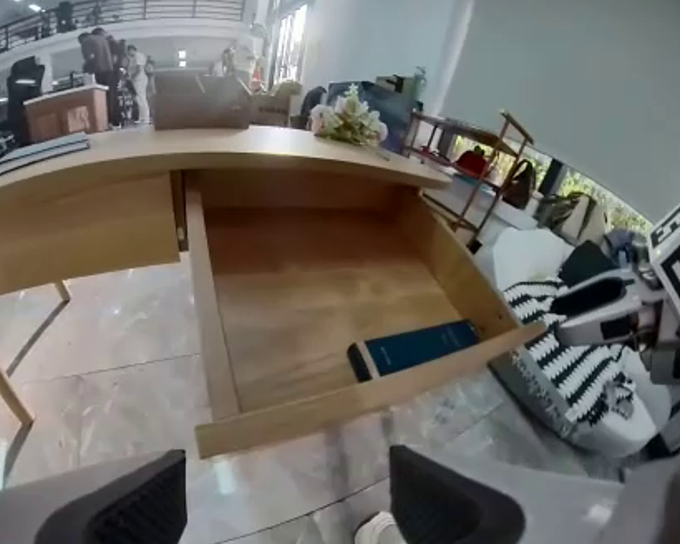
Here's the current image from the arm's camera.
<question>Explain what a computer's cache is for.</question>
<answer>A cache keeps frequently used data close at hand so it can be accessed faster.</answer>
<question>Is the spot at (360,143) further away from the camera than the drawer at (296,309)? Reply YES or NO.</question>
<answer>YES</answer>
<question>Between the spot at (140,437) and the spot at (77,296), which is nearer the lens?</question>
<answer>The spot at (140,437)</answer>
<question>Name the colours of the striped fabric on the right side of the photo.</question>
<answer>The striped fabric is black and white.</answer>
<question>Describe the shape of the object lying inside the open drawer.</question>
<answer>It is a long, flat rectangle.</answer>
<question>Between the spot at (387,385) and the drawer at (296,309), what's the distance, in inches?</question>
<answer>Around 5.2 inches</answer>
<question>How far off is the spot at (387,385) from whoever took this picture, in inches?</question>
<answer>Around 5.7 inches</answer>
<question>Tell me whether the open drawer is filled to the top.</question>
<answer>No, the drawer is mostly empty.</answer>
